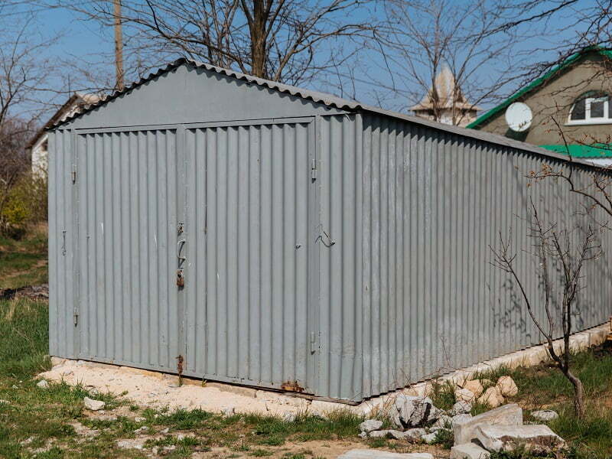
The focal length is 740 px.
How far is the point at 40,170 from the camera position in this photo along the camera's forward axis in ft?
86.7

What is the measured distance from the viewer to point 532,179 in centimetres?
969

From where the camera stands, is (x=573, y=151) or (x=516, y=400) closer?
(x=516, y=400)

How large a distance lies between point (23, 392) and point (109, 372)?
37.5 inches

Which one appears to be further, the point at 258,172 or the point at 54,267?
the point at 54,267

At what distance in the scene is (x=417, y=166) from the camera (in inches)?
293

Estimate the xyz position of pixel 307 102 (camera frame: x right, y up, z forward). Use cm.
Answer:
(1, 119, 689)

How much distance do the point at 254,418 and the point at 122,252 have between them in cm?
277

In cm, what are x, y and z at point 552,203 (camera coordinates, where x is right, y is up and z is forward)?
(341, 36, 1021)

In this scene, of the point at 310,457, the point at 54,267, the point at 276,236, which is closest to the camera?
the point at 310,457

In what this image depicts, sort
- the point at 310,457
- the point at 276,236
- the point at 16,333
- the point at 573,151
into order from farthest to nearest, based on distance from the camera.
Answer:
the point at 573,151 > the point at 16,333 > the point at 276,236 > the point at 310,457

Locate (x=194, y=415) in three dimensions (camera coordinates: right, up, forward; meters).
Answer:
(-1.02, -1.70, 6.75)

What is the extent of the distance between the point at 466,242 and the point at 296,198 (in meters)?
2.33

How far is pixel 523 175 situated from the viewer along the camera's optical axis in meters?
9.52

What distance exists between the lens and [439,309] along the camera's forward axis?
25.6ft

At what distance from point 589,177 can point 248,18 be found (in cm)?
718

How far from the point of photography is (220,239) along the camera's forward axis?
7.53 m

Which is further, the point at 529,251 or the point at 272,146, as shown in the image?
the point at 529,251

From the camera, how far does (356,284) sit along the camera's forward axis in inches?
262

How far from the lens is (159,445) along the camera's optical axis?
19.5 ft

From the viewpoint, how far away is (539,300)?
9970 mm

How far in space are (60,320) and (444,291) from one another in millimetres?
4524

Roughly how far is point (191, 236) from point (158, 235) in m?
0.47
